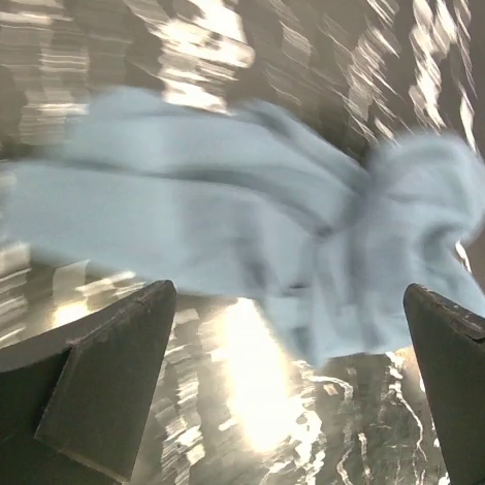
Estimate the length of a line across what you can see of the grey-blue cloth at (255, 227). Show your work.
True size ≈ 31.7 cm
Opposite edges: (14, 185), (462, 264)
Apparent size = √((462 − 14)² + (264 − 185)²) = 455 px
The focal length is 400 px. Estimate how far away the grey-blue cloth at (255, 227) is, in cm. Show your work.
Distance = focal length × true size ÷ apparent size = 400 × 31.7 ÷ 455 = 27.9 cm
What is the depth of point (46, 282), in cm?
28.6
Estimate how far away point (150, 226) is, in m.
0.296
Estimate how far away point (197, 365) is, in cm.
31.5
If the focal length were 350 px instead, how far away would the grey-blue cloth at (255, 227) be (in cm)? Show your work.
Distance = focal length × true size ÷ apparent size = 350 × 31.7 ÷ 455 = 24.4 cm
